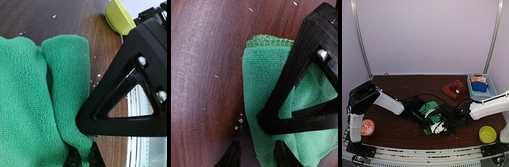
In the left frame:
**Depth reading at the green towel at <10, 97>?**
6.4cm.

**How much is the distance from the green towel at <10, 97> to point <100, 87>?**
5.8cm.

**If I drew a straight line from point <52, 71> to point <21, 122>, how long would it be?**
4.1cm.

